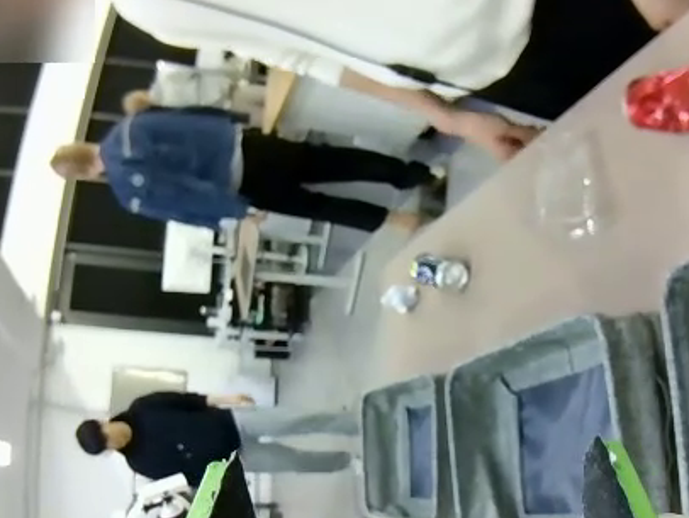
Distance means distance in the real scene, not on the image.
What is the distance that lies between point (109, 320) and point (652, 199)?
574.6 centimetres

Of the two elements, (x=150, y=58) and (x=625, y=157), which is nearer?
(x=625, y=157)

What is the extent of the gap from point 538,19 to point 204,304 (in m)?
5.528

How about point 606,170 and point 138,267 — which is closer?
point 606,170

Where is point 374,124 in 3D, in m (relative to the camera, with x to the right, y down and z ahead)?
(0.147, -0.687, 3.135)

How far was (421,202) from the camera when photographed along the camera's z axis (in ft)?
10.346

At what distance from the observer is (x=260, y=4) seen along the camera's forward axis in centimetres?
67.5

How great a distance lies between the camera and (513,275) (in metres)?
0.798

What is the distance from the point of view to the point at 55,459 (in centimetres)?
500.2

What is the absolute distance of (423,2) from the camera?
66.9cm

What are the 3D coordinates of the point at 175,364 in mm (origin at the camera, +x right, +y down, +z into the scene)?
(-1604, 975, 5680)

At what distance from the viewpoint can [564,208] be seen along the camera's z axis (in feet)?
2.311

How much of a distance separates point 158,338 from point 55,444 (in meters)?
1.414

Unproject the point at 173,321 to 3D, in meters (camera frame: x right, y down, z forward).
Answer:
(-1.650, 0.589, 5.834)

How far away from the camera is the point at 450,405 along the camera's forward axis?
73.7 centimetres

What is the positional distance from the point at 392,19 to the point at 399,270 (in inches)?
23.06

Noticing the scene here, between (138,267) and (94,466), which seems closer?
(94,466)

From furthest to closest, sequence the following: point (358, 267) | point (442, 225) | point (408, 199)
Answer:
1. point (358, 267)
2. point (408, 199)
3. point (442, 225)

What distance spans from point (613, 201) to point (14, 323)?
191.03 inches

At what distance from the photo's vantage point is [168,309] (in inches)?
230.96

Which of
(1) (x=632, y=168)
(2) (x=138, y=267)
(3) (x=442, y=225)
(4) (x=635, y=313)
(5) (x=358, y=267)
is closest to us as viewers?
(4) (x=635, y=313)

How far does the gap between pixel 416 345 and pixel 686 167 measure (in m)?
0.639

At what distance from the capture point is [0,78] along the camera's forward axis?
4.716m
